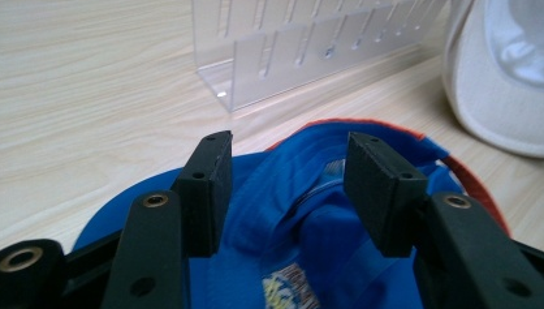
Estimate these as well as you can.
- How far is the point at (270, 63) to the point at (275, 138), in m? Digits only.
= 0.060
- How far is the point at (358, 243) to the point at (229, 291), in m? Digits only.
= 0.074
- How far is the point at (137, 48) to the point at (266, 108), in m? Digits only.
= 0.144
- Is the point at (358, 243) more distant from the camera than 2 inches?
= yes
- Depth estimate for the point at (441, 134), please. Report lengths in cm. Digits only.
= 26.9
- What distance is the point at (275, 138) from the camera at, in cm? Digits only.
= 23.2
